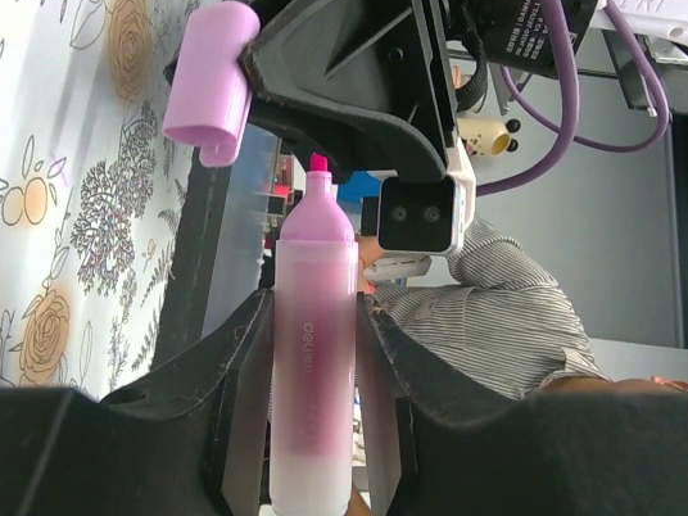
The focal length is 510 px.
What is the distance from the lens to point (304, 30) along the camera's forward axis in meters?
0.150

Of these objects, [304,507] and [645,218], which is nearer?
[304,507]

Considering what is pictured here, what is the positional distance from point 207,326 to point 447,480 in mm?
366

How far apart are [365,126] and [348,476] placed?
12.1 cm

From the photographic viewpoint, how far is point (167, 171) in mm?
241

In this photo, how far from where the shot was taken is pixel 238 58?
0.135 m

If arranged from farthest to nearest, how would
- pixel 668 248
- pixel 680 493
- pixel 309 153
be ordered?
pixel 668 248, pixel 309 153, pixel 680 493

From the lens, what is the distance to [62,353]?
6.18 inches

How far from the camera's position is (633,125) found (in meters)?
2.961

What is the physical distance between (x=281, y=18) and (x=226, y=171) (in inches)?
10.19

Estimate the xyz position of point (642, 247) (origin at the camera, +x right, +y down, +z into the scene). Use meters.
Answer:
(1.602, -0.060, 2.772)

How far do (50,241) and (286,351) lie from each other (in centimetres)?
7.5

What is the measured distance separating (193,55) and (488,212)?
270.8cm

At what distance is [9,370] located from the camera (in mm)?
128

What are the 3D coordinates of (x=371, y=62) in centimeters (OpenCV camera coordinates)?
(1.0, -7.4, 18.9)

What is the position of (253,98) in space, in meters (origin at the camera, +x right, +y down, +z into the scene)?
(-0.032, -0.057, 0.175)

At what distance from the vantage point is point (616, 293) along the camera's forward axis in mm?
2686

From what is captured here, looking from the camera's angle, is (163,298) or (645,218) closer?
(163,298)

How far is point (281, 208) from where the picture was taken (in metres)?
0.830

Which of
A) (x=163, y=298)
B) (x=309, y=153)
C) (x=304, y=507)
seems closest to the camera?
(x=304, y=507)

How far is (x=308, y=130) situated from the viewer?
0.210 m

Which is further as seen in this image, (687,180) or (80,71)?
(687,180)

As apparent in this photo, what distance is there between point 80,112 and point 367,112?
0.095 meters
